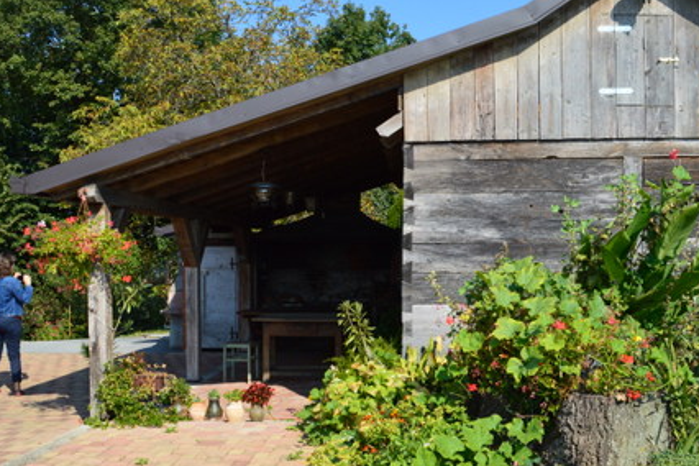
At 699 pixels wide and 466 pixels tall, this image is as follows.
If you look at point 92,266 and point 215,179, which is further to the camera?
point 215,179

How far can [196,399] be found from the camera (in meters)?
8.94

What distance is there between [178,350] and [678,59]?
37.2 feet

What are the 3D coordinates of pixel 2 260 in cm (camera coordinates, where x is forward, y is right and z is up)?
(1029, -426, -33)

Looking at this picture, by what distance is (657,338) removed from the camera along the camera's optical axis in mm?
5458

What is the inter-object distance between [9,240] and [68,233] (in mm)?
16659

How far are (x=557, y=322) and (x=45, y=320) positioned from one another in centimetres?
1805

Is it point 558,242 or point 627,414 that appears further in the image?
point 558,242

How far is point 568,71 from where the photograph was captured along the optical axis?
7783 mm

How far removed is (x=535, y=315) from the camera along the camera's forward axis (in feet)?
16.9

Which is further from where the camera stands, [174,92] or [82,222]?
[174,92]

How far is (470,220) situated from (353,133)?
8.70ft

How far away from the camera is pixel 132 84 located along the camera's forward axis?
26161mm

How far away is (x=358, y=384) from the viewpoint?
6968 mm

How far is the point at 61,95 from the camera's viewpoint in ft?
85.5

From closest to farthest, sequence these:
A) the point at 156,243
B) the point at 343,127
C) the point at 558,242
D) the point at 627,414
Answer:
the point at 627,414
the point at 558,242
the point at 343,127
the point at 156,243

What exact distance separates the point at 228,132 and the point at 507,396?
13.2 feet

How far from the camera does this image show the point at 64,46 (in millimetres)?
26664

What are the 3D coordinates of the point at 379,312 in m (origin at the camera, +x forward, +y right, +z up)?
(13.92, 0.51, -1.33)

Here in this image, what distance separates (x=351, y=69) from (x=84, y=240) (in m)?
3.01

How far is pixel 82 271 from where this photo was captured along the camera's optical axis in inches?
324

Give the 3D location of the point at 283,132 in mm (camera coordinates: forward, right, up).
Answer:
(8575, -677, 1028)

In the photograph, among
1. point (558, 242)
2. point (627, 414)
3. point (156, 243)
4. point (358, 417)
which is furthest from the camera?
point (156, 243)
